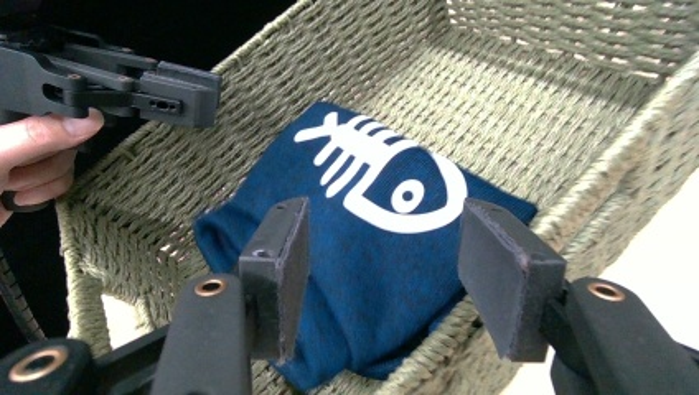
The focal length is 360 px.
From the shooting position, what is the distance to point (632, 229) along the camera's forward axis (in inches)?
7.60

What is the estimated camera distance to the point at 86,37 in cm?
23.3

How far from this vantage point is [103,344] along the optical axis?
175 millimetres

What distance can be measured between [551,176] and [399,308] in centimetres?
14.7

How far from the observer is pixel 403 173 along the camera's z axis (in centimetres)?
23.1

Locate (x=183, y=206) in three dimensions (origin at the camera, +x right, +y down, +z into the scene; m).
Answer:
(-0.143, 0.008, 0.309)

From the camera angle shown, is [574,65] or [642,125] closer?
[642,125]

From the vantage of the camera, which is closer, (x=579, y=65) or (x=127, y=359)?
(x=127, y=359)

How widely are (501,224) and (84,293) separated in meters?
0.21

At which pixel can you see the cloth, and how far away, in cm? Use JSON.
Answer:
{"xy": [363, 272], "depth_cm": 21.1}

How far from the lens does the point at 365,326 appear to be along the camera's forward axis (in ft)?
0.64

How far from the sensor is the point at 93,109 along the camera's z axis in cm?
19.5

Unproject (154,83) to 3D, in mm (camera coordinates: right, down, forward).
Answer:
(-108, -63, 197)

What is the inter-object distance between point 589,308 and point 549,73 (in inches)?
11.89

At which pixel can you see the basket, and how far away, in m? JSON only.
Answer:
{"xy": [526, 106], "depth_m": 0.293}

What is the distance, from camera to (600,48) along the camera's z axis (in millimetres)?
278

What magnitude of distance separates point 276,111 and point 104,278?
18.4cm

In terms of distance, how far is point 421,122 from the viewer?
32.6 centimetres

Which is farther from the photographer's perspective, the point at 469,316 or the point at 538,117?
the point at 538,117
